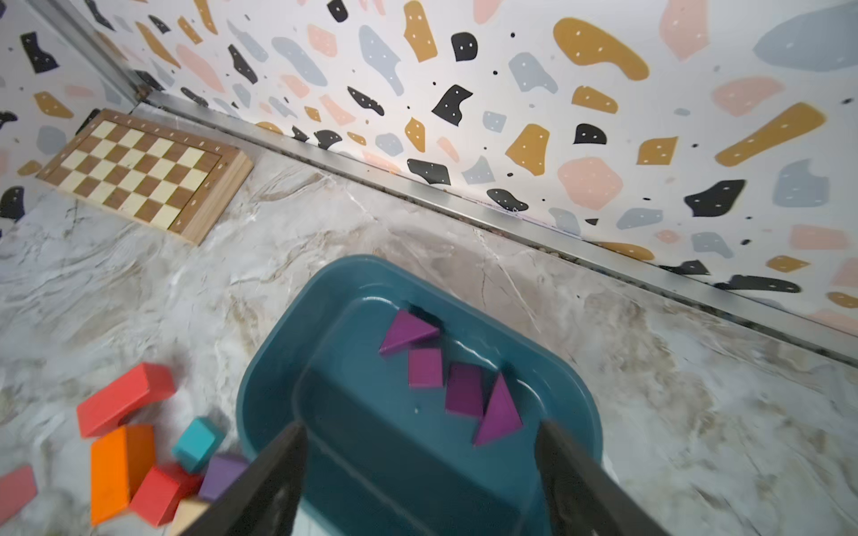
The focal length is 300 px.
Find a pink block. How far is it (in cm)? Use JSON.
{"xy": [424, 360], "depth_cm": 25.6}
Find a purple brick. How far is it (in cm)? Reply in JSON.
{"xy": [228, 466], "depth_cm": 25.1}
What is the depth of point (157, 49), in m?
0.409
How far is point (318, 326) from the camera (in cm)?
28.5
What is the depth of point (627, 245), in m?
0.326
